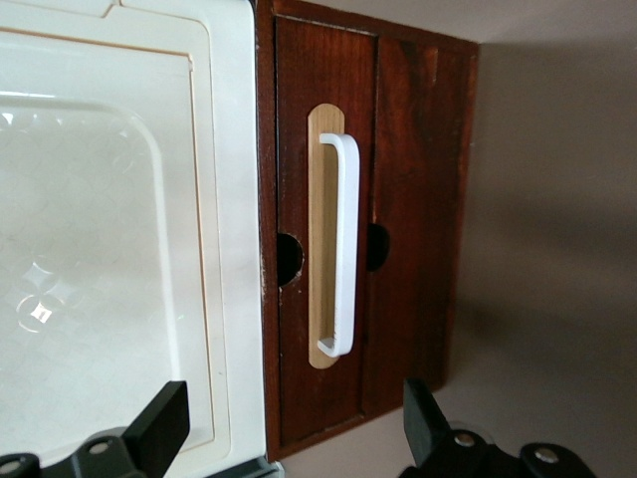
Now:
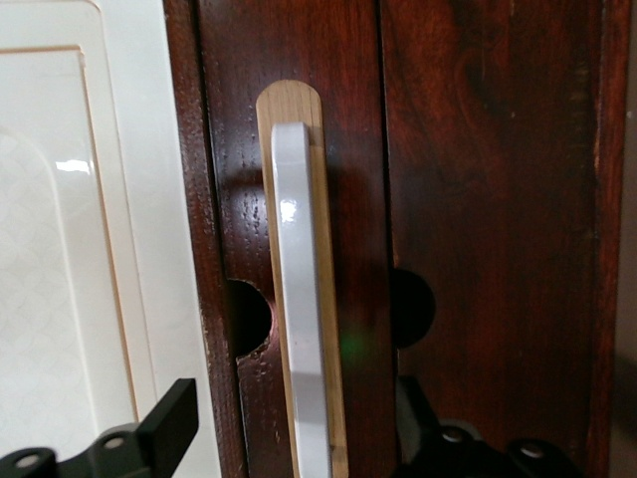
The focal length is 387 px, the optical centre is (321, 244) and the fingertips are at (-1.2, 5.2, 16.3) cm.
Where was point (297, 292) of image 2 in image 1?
[349, 238]
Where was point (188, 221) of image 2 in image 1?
[258, 193]
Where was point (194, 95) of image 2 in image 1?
[271, 104]
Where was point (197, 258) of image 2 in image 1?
[263, 218]
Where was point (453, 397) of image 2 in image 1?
[394, 298]
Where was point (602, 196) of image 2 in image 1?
[460, 185]
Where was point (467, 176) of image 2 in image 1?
[409, 171]
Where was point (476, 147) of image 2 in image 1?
[414, 155]
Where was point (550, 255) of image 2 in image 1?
[439, 216]
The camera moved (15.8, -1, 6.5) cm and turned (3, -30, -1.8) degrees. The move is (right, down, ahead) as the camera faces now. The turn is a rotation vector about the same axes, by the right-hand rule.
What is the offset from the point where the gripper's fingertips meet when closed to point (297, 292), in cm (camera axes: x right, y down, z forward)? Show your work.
Same point in image 1: (349, 238)
Lens distortion: small
With the camera's turn undone = (349, 238) rotated by (-3, 30, 1.8) degrees = (583, 264)
Disparity in x = 583 − 297 = 286 px
Pixels from centre = 583 − 321 = 262 px
Depth = (focal length × move right − pixels from centre × move ahead) / disparity = (387 × 15.8 − 262 × 6.5) / 286 = (6114.6 − 1703) / 286 = 4411.6 / 286 = 15.4 cm
Right of the camera = (x − centre x) × depth / focal length = (297 − 321) × 15.4 / 387 = -1.0 cm
Down from the camera = (y − centre y) × depth / focal length = (292 − 244) × 15.4 / 387 = 1.9 cm
From the fingertips = (right, down, depth) − fingertips = (-1.0, 1.9, 15.4) − (-1.2, 5.2, 16.3) = (0.2, -3.3, -0.9) cm
Between the fingers? no
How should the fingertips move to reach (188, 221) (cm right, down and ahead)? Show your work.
Same point in image 1: (258, 193)
Lens distortion: small
With the camera's turn undone = (258, 193) rotated by (-3, 30, 1.8) degrees = (469, 213)
Disparity in x = 469 − 188 = 281 px
Pixels from centre = 469 − 321 = 148 px
Depth = (focal length × move right − pixels from centre × move ahead) / disparity = (387 × 15.8 − 148 × 6.5) / 281 = (6114.6 − 962) / 281 = 5152.6 / 281 = 18.3 cm
Right of the camera = (x − centre x) × depth / focal length = (188 − 321) × 18.3 / 387 = -6.3 cm
Down from the camera = (y − centre y) × depth / focal length = (221 − 244) × 18.3 / 387 = -1.1 cm
From the fingertips = (right, down, depth) − fingertips = (-6.3, -1.1, 18.3) − (-1.2, 5.2, 16.3) = (-5.1, -6.3, 2.0) cm
Between the fingers? no
